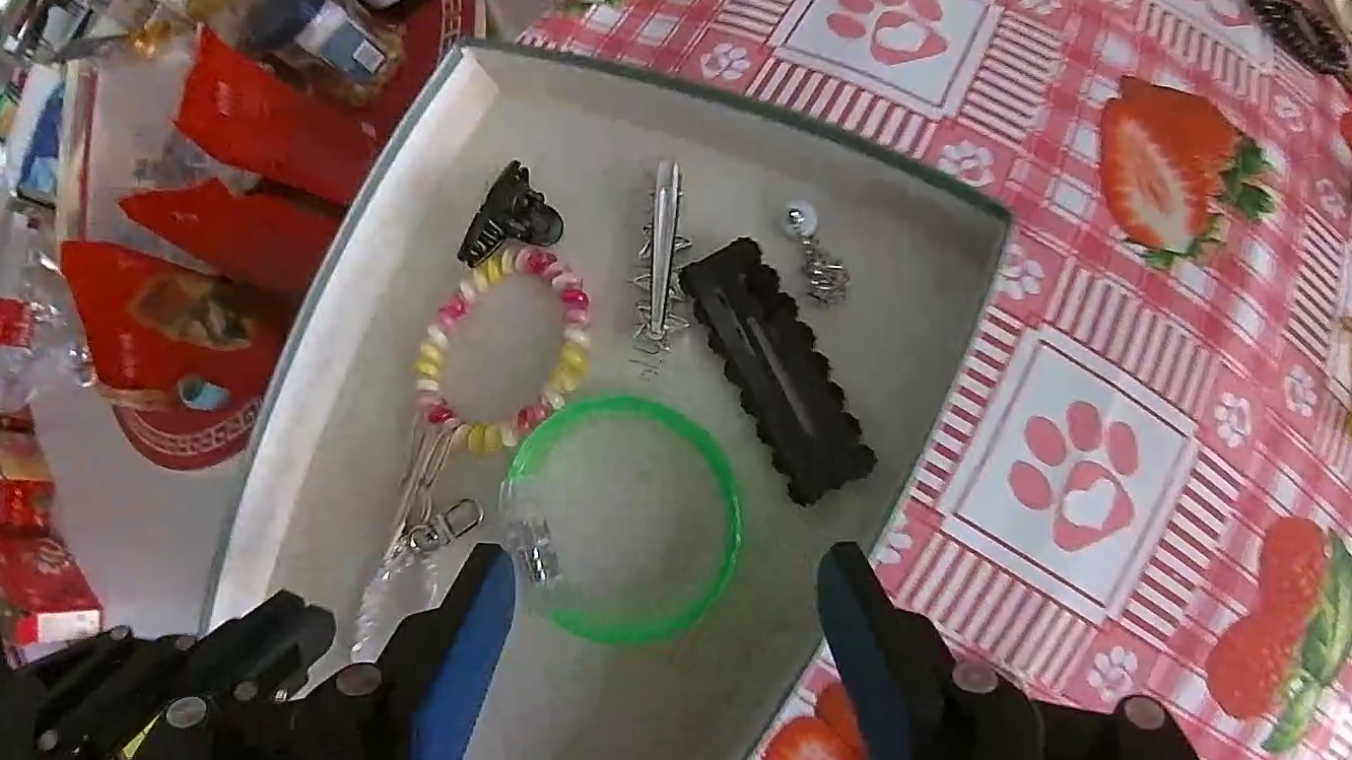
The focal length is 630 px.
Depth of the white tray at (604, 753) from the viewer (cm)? 18.6 centimetres
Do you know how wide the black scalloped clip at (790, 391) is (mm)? 26 millimetres
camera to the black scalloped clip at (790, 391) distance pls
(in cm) 18.1 centimetres
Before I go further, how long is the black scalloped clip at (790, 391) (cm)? 7.8 centimetres
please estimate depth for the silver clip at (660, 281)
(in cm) 19.4 centimetres
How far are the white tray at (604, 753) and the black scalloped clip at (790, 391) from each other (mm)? 134 millimetres
